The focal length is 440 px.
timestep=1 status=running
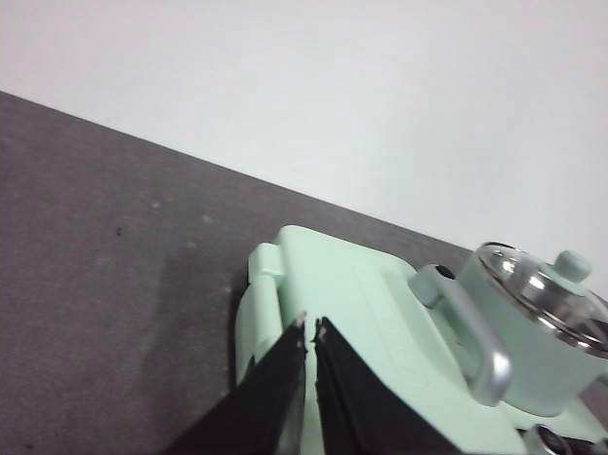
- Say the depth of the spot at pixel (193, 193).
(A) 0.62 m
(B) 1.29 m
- (A) 0.62 m
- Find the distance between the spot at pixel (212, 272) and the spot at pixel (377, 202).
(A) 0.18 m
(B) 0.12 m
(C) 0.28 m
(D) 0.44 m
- (D) 0.44 m
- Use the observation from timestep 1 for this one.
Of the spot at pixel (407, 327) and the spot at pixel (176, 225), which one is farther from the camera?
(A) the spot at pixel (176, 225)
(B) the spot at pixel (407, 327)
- (A) the spot at pixel (176, 225)
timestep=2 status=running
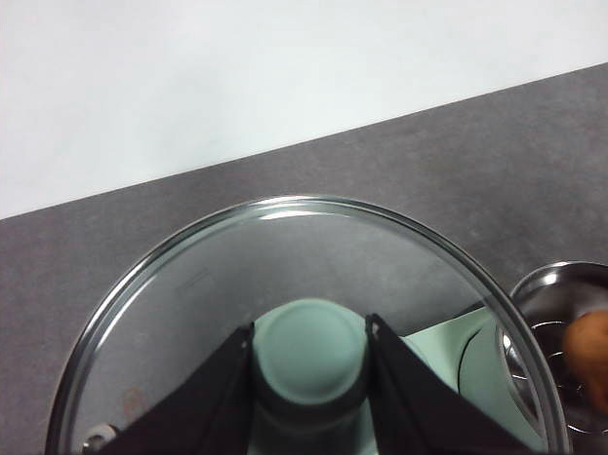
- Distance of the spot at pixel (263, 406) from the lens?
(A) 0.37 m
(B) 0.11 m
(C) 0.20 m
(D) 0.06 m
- (B) 0.11 m
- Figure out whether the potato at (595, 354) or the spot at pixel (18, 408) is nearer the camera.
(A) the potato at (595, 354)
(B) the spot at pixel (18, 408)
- (A) the potato at (595, 354)
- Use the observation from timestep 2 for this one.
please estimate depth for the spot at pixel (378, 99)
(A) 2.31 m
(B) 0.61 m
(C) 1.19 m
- (B) 0.61 m
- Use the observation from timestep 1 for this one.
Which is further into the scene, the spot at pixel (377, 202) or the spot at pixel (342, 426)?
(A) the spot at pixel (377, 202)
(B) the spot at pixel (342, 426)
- (A) the spot at pixel (377, 202)
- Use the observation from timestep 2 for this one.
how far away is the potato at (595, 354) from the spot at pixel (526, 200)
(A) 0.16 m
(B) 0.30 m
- (B) 0.30 m
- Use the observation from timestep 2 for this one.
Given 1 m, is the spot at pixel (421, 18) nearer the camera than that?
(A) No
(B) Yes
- (B) Yes
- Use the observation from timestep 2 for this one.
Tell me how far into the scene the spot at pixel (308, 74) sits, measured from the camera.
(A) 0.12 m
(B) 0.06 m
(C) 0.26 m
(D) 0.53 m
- (D) 0.53 m
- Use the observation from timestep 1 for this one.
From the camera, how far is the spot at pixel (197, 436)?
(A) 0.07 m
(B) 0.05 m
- (A) 0.07 m
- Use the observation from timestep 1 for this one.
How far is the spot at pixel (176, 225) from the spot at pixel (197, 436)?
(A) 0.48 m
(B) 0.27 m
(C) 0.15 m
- (A) 0.48 m
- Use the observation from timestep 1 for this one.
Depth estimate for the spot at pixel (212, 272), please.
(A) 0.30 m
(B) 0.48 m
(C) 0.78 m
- (B) 0.48 m
